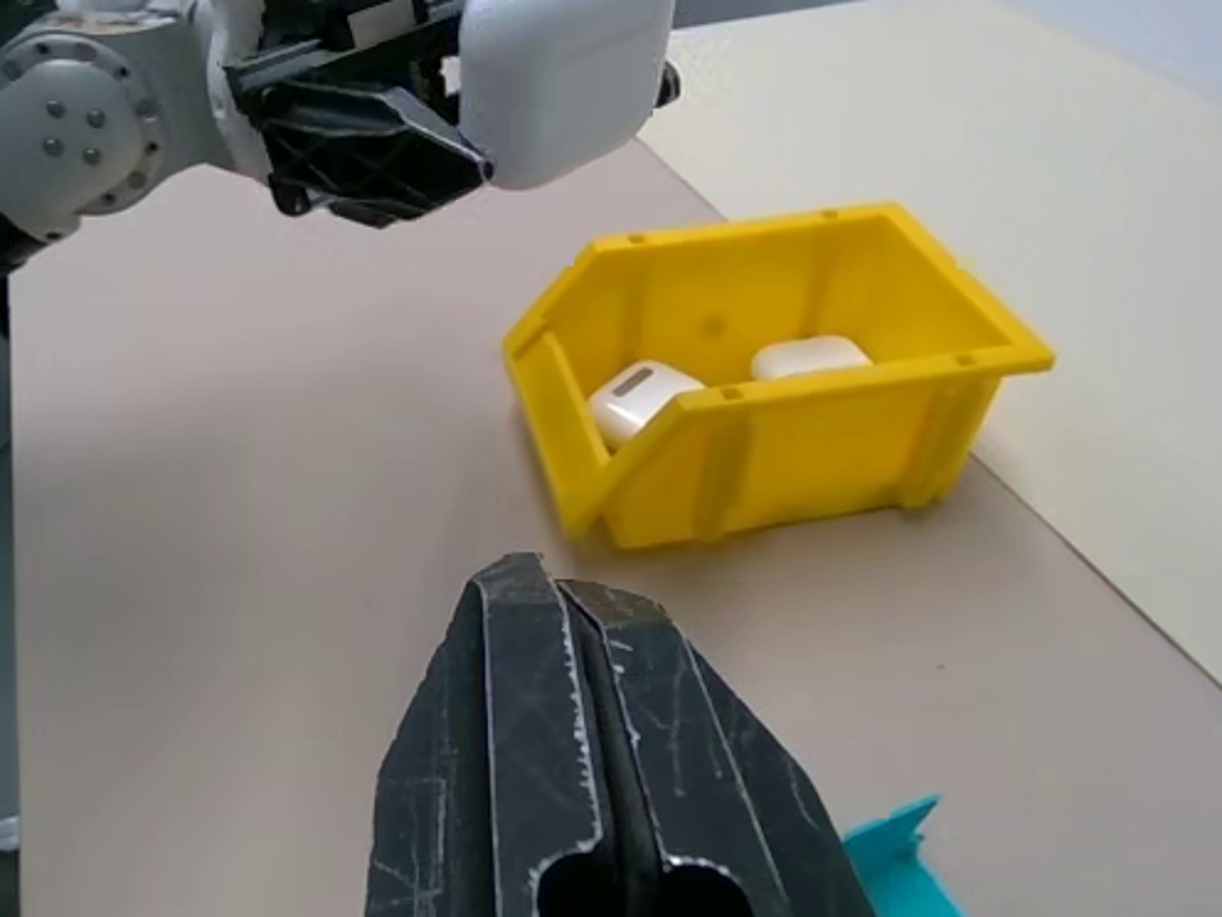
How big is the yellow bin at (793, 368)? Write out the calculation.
True span ≈ 19.2 cm
Opposite edges: (526, 409), (1028, 332)
Span in the image = sqrt((1028 - 526)^2 + (409 - 332)^2) = 508 px
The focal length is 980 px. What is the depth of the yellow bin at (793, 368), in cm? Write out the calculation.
Depth = focal length * true span / span in the image = 980 * 19.2 / 508 = 37.0 cm
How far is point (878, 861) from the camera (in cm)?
28.9
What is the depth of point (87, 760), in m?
0.333
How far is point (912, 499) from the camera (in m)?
0.398
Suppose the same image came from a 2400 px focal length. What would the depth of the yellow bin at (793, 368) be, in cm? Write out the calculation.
Depth = focal length * true span / span in the image = 2400 * 19.2 / 508 = 90.7 cm
